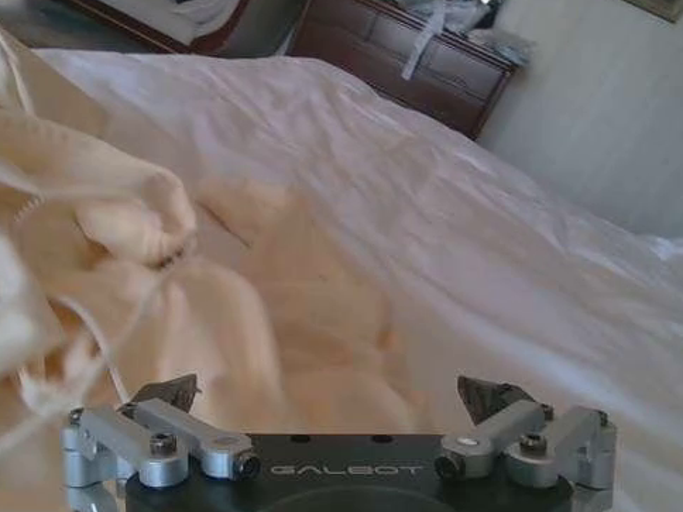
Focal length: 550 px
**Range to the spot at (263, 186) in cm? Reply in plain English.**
The spot at (263, 186) has a depth from the camera of 55.1 cm.

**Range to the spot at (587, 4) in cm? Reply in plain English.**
The spot at (587, 4) has a depth from the camera of 308.1 cm.

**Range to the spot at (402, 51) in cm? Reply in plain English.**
The spot at (402, 51) has a depth from the camera of 293.3 cm.

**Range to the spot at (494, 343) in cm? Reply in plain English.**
The spot at (494, 343) has a depth from the camera of 52.4 cm.

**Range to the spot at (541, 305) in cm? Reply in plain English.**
The spot at (541, 305) has a depth from the camera of 63.5 cm.

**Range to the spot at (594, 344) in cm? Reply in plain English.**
The spot at (594, 344) has a depth from the camera of 59.9 cm.

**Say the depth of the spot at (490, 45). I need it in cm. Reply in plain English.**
From where the picture was taken, the spot at (490, 45) is about 285.2 cm away.

